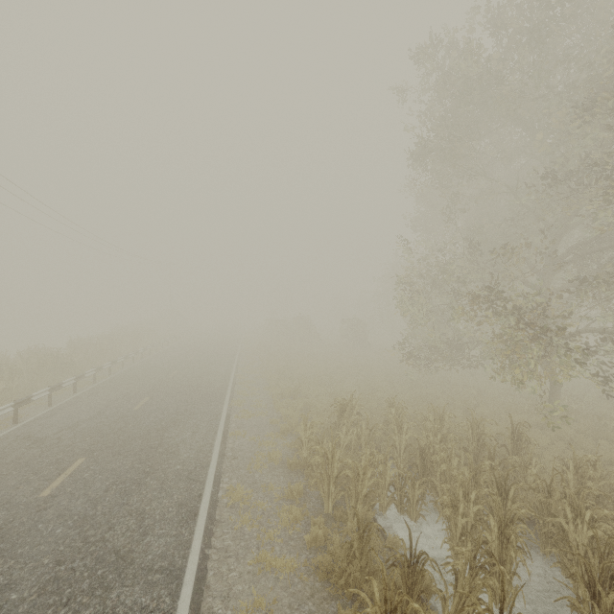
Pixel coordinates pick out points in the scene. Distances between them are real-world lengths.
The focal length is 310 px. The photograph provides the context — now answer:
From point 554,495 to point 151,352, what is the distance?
30227 mm

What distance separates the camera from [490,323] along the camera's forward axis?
34.8ft

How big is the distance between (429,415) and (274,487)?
18.2 feet

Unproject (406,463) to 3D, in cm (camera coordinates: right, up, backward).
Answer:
(286, -451, -883)

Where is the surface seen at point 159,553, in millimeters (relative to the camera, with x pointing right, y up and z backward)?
(-2680, -4477, -5586)

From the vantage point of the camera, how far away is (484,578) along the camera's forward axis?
4.57 metres

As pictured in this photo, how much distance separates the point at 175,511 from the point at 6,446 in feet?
22.9

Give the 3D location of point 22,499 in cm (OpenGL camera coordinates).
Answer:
(-637, -431, -688)

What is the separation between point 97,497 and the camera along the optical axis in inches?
276

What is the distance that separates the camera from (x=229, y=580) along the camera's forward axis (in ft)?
17.3

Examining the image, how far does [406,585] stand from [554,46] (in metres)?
18.0

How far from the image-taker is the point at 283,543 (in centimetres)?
612

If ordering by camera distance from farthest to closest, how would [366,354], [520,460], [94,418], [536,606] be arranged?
1. [366,354]
2. [94,418]
3. [520,460]
4. [536,606]

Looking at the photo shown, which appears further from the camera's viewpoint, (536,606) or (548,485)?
(548,485)

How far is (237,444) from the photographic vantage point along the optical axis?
408 inches

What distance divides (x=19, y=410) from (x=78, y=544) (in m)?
11.2

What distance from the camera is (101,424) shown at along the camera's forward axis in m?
11.2

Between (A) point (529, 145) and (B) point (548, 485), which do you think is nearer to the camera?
(B) point (548, 485)

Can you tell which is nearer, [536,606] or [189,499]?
[536,606]

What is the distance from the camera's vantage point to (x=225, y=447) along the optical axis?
10086mm

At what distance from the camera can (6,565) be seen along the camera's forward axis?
16.9ft

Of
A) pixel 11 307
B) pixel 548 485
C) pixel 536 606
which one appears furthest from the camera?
pixel 11 307

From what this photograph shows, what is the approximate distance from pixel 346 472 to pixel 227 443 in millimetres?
5241
